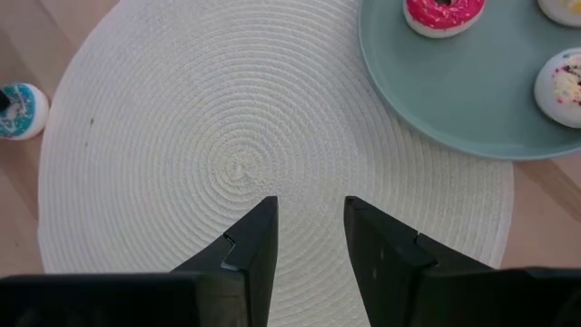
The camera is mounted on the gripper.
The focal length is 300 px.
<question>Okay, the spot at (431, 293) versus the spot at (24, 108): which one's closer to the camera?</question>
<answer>The spot at (431, 293).</answer>
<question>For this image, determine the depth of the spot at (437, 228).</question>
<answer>19.7cm.</answer>
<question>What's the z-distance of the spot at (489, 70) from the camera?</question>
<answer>19.9cm.</answer>
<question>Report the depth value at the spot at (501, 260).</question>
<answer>18.9cm.</answer>
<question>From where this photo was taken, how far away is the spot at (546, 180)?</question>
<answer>18.9cm.</answer>
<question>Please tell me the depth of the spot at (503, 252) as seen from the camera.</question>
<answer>18.9cm.</answer>
